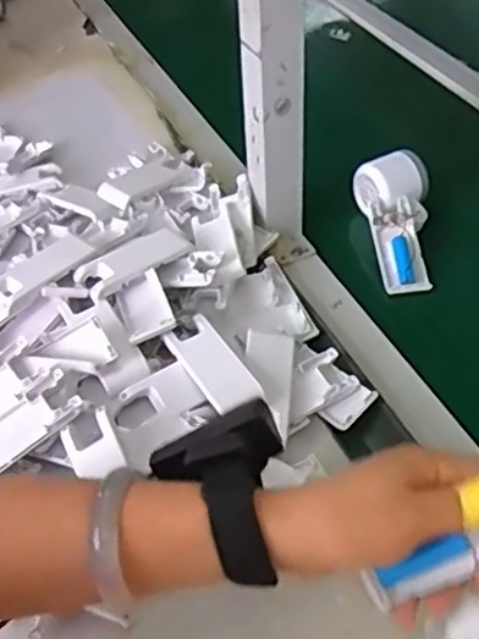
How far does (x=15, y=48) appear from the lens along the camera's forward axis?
3.376 ft

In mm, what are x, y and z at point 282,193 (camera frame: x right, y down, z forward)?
(40, -116, 661)

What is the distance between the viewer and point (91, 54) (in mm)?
1007

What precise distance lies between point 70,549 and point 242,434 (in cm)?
10.5

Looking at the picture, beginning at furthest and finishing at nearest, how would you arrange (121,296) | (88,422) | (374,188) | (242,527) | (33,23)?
(33,23)
(374,188)
(121,296)
(88,422)
(242,527)

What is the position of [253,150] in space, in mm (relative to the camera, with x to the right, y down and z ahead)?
(12, -150, 637)

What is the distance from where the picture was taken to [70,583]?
1.126ft

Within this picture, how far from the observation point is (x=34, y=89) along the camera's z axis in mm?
952

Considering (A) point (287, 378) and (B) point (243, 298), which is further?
(B) point (243, 298)

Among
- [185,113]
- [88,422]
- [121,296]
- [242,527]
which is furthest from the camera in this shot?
[185,113]

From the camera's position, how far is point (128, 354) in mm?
532

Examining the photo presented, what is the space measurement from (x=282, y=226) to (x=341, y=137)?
211 mm

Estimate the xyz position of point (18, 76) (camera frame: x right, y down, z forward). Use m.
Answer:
(-0.310, -0.338, 0.982)

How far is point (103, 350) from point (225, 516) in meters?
0.223

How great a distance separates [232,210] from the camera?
0.671 metres

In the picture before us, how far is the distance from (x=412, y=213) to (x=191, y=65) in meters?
0.902

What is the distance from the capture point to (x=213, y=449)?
362mm

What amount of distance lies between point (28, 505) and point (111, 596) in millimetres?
64

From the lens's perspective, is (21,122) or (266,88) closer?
(266,88)

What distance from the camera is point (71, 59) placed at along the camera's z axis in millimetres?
998

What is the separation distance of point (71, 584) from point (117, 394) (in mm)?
199

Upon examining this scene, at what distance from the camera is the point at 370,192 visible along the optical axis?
0.690 metres

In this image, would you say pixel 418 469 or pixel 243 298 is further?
pixel 243 298
